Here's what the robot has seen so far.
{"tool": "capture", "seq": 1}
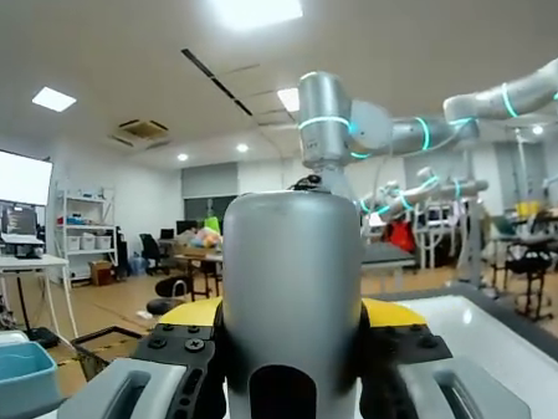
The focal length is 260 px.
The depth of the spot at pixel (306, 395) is 6.7 centimetres.
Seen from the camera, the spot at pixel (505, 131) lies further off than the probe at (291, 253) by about 336.6 centimetres.
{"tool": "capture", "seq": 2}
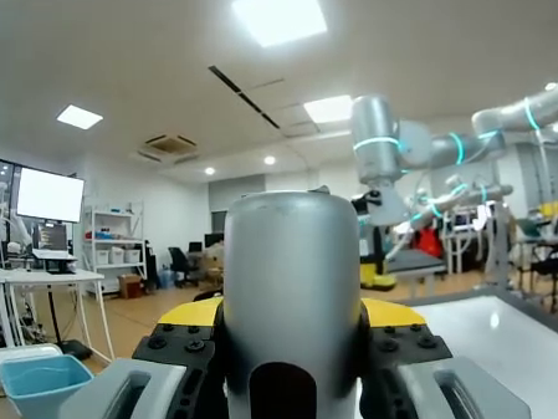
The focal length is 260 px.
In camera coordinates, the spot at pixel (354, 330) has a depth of 8.1 centimetres.
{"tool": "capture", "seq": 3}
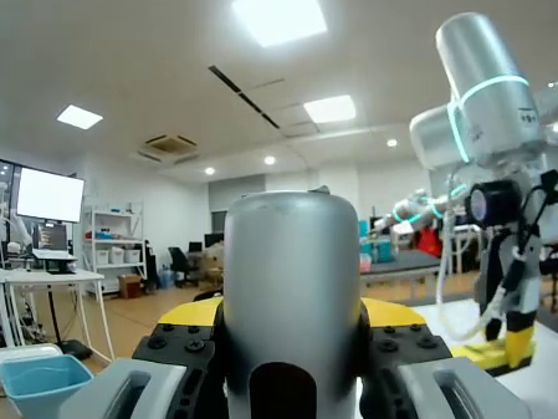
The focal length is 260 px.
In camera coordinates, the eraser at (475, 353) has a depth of 17.8 centimetres.
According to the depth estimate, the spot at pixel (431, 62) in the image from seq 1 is 222.8 centimetres from the camera.
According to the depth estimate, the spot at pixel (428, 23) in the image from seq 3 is 158.9 centimetres from the camera.
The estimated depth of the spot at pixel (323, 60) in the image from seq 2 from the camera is 226.3 centimetres.
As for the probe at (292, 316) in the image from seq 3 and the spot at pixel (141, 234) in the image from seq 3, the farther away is the spot at pixel (141, 234) in the image from seq 3.
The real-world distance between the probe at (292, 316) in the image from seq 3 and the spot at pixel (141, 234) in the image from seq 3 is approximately 535.1 centimetres.
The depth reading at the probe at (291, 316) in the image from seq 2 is 7.4 centimetres.
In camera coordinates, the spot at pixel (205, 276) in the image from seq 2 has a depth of 505.8 centimetres.
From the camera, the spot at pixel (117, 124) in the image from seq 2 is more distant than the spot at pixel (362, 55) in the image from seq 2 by 97.4 centimetres.
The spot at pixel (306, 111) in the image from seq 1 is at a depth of 47.4 centimetres.
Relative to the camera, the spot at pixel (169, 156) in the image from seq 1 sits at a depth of 505.1 centimetres.
